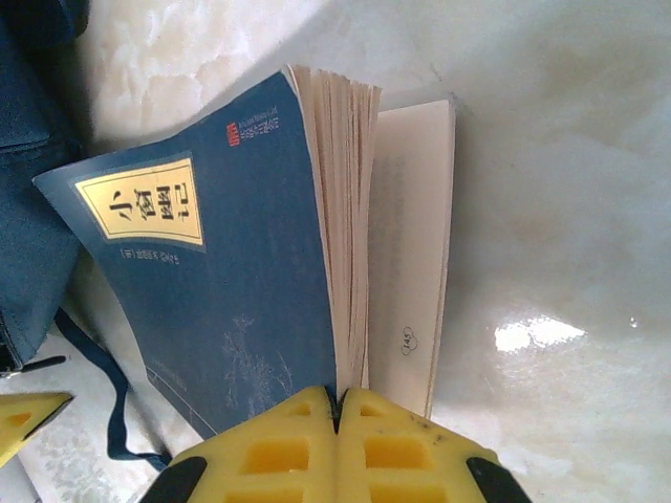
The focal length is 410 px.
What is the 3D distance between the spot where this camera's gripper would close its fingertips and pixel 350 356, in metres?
0.013

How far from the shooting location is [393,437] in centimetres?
7.0

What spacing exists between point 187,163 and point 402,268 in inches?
3.03

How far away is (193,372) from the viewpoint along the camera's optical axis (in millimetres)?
176

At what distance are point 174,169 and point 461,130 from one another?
0.096 meters

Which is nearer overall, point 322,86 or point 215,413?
point 322,86

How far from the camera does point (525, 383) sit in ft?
0.377

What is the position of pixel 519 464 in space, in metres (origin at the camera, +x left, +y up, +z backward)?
(-0.056, -0.064, -0.125)

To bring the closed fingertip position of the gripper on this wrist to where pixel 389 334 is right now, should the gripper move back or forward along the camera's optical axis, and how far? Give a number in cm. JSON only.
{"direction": "forward", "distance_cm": 3.5}

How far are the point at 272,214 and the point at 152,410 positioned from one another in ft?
0.765

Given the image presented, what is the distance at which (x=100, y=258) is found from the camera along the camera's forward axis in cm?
20.8

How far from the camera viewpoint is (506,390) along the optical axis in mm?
119

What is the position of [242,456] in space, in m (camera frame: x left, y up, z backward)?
(0.015, -0.032, -0.066)

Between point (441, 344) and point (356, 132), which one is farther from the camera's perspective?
point (441, 344)

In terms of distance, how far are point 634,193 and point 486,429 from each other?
80mm

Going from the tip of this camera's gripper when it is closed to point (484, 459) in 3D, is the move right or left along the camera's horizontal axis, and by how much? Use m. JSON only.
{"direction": "right", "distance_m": 0.022}

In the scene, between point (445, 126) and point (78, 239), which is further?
point (78, 239)

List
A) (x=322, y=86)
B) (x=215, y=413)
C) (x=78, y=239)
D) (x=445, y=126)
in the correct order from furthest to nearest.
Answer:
(x=78, y=239), (x=215, y=413), (x=445, y=126), (x=322, y=86)

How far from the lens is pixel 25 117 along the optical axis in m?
0.180

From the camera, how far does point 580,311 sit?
3.97 inches

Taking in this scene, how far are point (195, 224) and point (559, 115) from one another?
111 mm

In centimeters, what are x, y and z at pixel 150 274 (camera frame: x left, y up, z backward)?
(8.2, -0.8, -18.2)

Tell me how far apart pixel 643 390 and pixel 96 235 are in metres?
0.217

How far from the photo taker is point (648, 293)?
0.092 m

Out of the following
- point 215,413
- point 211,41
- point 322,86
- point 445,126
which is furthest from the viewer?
point 215,413

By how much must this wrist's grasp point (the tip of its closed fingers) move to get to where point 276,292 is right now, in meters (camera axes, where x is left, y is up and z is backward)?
(0.016, 0.026, -0.016)

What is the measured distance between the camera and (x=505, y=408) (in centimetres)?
12.1
